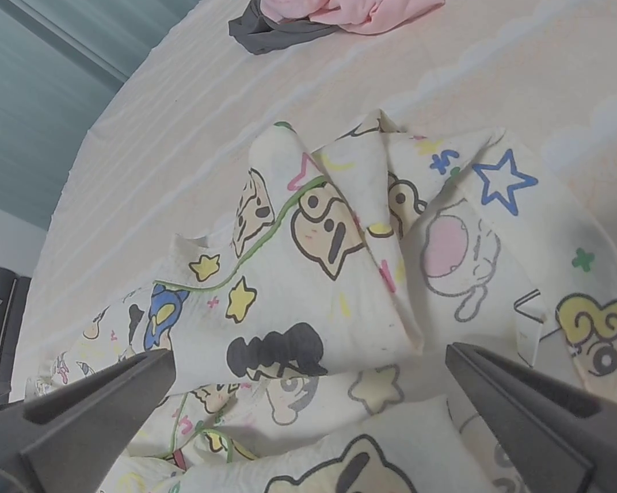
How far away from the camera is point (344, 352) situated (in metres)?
0.108

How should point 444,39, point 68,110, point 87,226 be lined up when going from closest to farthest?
1. point 444,39
2. point 87,226
3. point 68,110

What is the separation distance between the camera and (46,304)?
51.0cm

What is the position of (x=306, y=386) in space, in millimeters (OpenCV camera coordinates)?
(-1, 67, 138)

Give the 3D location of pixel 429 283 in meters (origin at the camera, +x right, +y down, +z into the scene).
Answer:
(0.051, 0.017, 0.122)

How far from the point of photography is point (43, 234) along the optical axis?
191.7 centimetres

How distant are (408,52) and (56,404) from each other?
0.766ft

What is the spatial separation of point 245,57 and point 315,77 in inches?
6.39

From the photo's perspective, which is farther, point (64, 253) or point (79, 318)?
point (64, 253)

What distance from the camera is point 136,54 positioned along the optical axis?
1.143 meters

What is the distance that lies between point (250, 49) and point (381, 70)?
208 mm

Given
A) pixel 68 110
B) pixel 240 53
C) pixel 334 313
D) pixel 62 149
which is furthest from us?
pixel 62 149

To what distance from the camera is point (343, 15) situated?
17.9 centimetres

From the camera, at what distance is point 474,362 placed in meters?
0.077

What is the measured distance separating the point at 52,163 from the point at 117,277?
76.17 inches

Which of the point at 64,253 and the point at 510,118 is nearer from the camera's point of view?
the point at 510,118

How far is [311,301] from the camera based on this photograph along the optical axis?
0.384 ft

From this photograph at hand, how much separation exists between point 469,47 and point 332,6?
0.382ft

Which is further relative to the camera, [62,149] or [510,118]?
[62,149]

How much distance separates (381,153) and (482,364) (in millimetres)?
84

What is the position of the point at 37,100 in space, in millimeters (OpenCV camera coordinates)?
(-1498, -742, 1140)

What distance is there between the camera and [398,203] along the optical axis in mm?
118

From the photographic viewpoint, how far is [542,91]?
10.8cm
